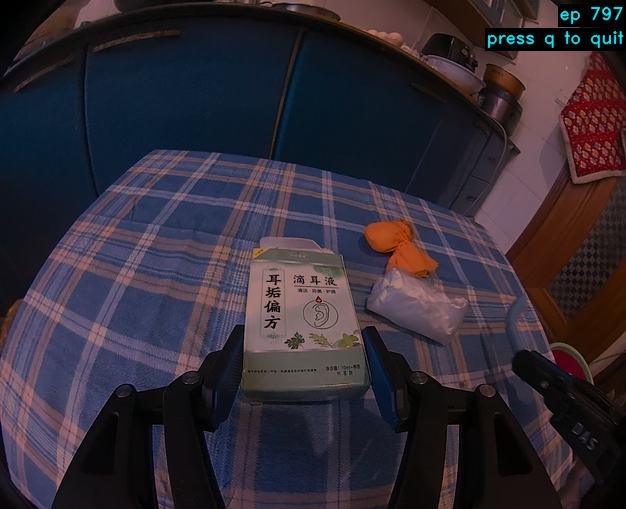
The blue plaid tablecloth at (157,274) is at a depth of 14.5 centimetres.
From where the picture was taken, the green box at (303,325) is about 11.2 centimetres away.
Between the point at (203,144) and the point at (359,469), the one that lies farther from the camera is the point at (203,144).
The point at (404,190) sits 72.7 centimetres from the camera.
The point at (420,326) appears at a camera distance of 15.0 centimetres.
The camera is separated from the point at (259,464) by 8.7 centimetres.
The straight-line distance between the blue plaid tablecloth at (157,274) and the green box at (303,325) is 11.0 centimetres.
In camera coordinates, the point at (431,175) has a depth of 72.0 centimetres.
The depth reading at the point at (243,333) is 10.6 centimetres.
